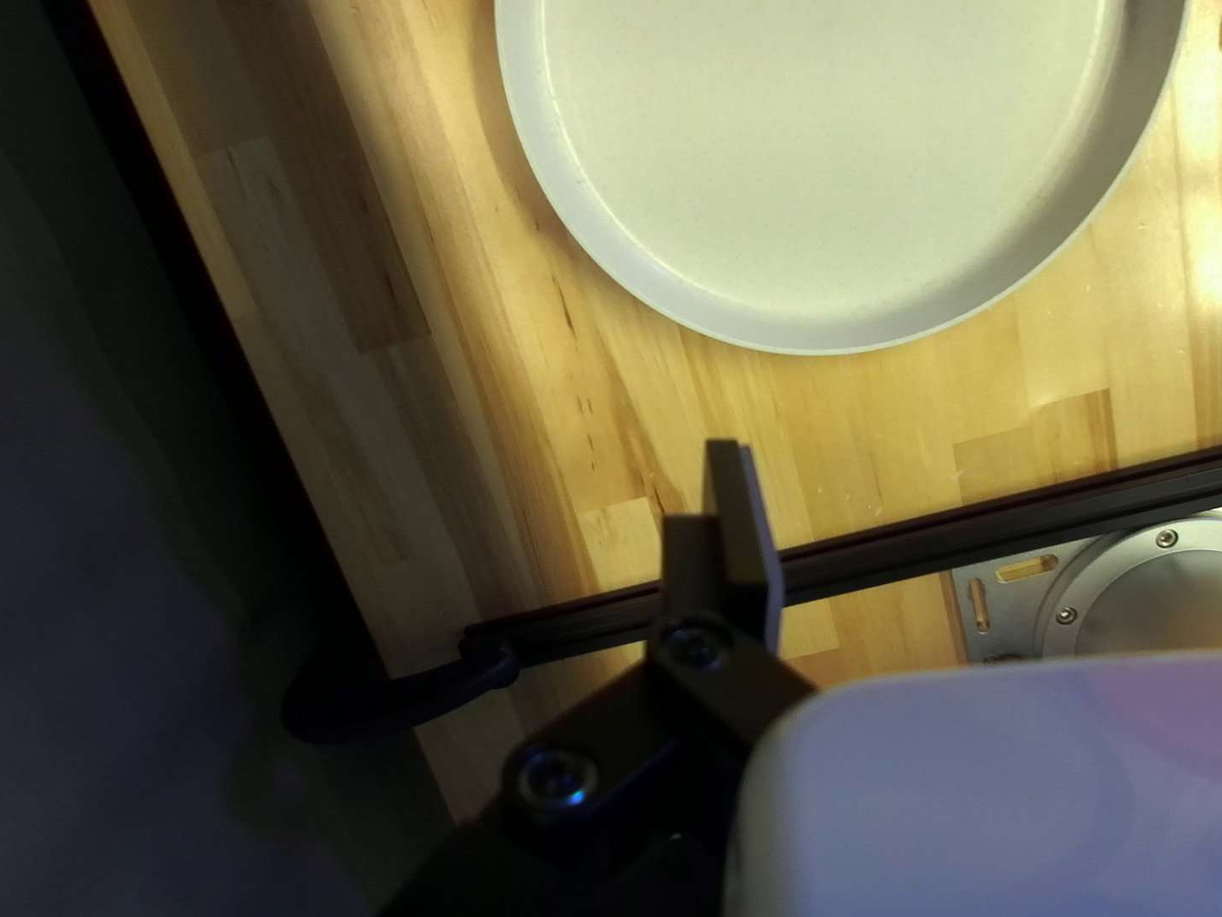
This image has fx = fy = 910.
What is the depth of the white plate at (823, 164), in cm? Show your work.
Actual span ≈ 22.5 cm
Edges: (537, 177), (1118, 177)
Span in pixels = 1118 − 537 = 581 px
Depth = focal length × actual span ÷ span in pixels = 910 × 22.5 ÷ 581 = 35.2 cm
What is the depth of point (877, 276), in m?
0.376
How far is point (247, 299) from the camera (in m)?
0.392
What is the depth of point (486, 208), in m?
0.376
